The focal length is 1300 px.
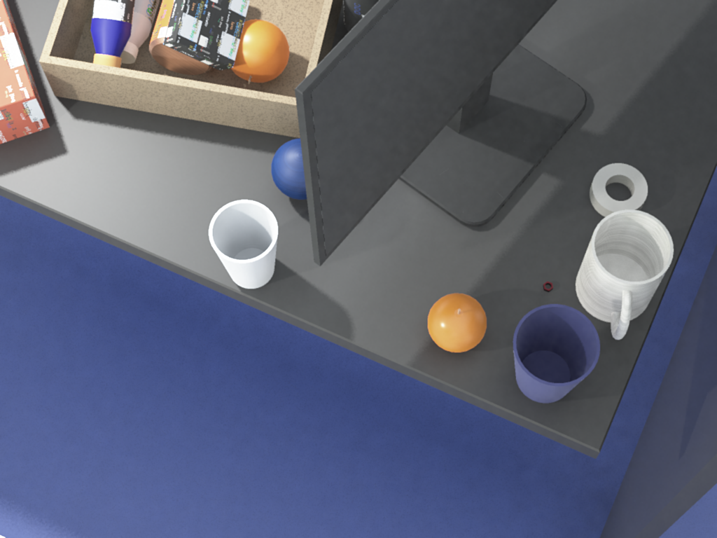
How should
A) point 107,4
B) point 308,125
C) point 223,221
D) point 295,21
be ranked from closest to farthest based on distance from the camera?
point 308,125 < point 223,221 < point 107,4 < point 295,21

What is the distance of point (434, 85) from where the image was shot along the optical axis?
1.238 m

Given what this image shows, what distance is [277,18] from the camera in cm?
152.9

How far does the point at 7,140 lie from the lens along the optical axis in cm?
147.1

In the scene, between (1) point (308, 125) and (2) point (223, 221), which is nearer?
(1) point (308, 125)

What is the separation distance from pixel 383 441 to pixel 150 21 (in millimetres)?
839

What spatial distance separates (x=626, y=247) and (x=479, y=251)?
157mm

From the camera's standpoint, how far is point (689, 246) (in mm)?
2181

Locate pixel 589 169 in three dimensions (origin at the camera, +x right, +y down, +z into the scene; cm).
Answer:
(25.8, -11.1, 145.2)

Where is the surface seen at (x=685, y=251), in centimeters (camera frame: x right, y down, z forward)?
(54.7, -3.0, 217.8)

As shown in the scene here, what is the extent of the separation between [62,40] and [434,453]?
92.2 centimetres

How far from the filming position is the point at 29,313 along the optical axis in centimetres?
215.0

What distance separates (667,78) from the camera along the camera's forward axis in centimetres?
149.6

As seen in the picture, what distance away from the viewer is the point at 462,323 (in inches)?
52.21

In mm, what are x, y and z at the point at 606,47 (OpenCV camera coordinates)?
(288, -258, 1512)

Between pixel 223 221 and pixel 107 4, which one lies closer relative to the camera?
pixel 223 221

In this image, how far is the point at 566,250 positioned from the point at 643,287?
0.142 m

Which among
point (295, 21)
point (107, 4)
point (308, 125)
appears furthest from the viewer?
point (295, 21)

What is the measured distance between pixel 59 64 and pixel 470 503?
3.200ft

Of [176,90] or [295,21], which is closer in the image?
[176,90]

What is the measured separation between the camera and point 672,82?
149.3 centimetres

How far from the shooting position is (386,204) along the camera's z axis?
143.9 centimetres

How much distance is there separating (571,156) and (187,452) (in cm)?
88.9
